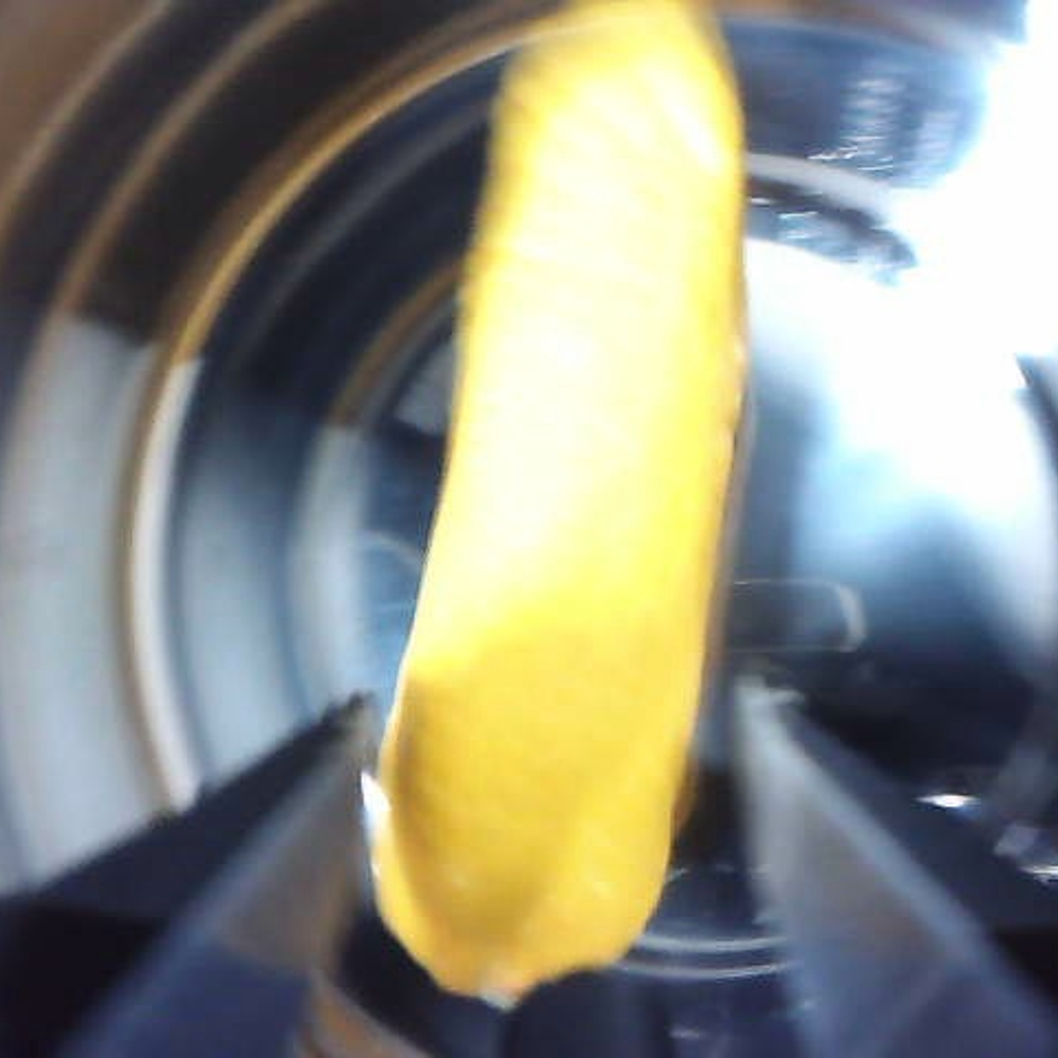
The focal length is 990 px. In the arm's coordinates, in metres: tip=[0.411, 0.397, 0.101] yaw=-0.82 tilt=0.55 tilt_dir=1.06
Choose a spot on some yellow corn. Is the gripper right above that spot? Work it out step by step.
Yellow corn: at (569, 508)
Where the gripper would land: (574, 717)
Gap right in the image ≈ 0.001 m
Gap up in the image ≈ 0.026 m
Image right, in the arm's axes = (cos(yaw), sin(yaw)) = (cos(-0.82), sin(-0.82)) = (0.682, -0.731)
Image up, in the arm's axes = (-sin(yaw), cos(yaw)) = (0.731, 0.682)
Move = gap right × image right + gap up × image up = 0.001 × (0.682, -0.731) + 0.026 × (0.731, 0.682) = (0.020, 0.017) m
Target = tip + move = (0.411, 0.397) + (0.020, 0.017) = (0.431, 0.414) m
Distance to move = √(0.020² + 0.017²) = 0.026 m
Lined up (within 0.02 m)? 0.026 ≥ 0.02, so no
